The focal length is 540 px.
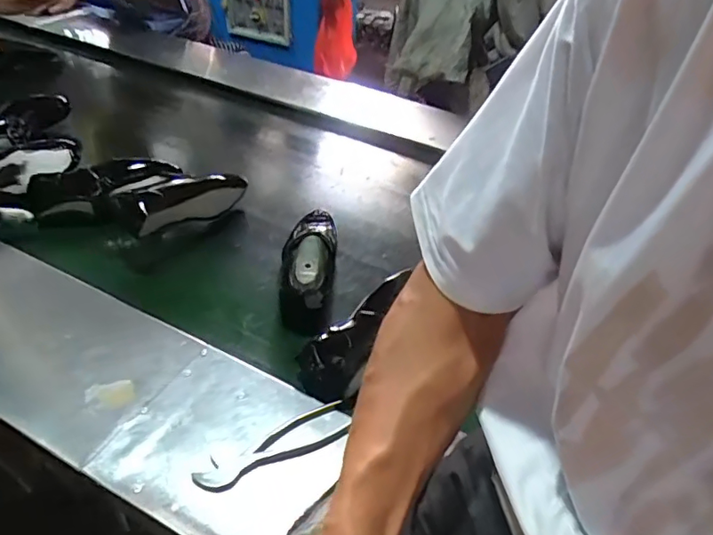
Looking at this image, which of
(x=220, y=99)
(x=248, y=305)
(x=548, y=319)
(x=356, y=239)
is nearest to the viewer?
(x=548, y=319)

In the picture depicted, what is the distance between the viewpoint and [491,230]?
352 mm

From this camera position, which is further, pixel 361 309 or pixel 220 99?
pixel 220 99

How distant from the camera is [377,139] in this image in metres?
1.27

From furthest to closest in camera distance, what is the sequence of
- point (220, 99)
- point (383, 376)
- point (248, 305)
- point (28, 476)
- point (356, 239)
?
point (220, 99) > point (28, 476) > point (356, 239) > point (248, 305) > point (383, 376)

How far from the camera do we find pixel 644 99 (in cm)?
24.6

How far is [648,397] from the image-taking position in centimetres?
28.5

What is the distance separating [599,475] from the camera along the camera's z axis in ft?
1.04

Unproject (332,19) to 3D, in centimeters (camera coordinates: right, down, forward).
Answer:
(-11.7, -123.7, 270.9)

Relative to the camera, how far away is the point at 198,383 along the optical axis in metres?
0.73

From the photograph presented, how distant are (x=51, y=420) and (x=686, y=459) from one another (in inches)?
26.51

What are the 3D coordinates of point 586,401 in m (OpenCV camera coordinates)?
(0.127, 0.074, 0.301)

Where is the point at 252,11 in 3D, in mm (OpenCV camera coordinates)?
(-508, -1258, 2669)

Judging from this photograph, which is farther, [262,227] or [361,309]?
[262,227]

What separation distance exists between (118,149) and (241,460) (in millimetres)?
960

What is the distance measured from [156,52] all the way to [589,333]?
163.4cm

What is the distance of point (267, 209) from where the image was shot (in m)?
1.13

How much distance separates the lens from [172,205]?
0.92 meters

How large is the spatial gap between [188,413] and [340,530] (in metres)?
0.42

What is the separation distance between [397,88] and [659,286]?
1.72m

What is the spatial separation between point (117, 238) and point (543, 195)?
36.41 inches

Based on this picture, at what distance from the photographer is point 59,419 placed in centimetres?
67.1
